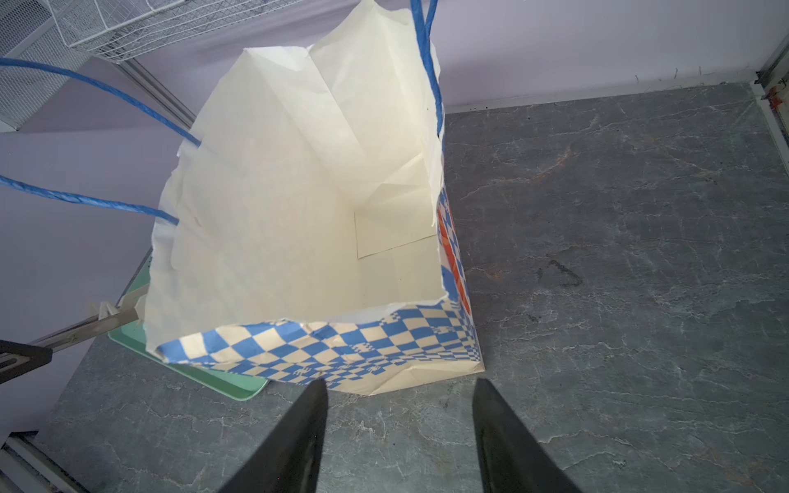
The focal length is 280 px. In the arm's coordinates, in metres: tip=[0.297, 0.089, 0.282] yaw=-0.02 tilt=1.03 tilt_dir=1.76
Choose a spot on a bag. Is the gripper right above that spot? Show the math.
Bag: at (305, 197)
Spot straight below the gripper: (471, 406)
Error right in the picture ≈ -0.161 m
Error up in the picture ≈ 0.212 m
Picture right, in the arm's axes = (cos(yaw), sin(yaw)) = (cos(-0.02), sin(-0.02)) = (1.000, -0.020)
Picture up, in the arm's axes = (-sin(yaw), cos(yaw)) = (0.020, 1.000)
Move = error right · picture right + error up · picture up = -0.161 · (1.000, -0.020) + 0.212 · (0.020, 1.000) = (-0.157, 0.215) m
New position = tip + move = (0.297, 0.089) + (-0.157, 0.215) = (0.140, 0.304) m
Distance to move = √((-0.157)² + 0.215²) = 0.266 m
Lined up (within 0.02 m)? 0.266 ≥ 0.02, so no
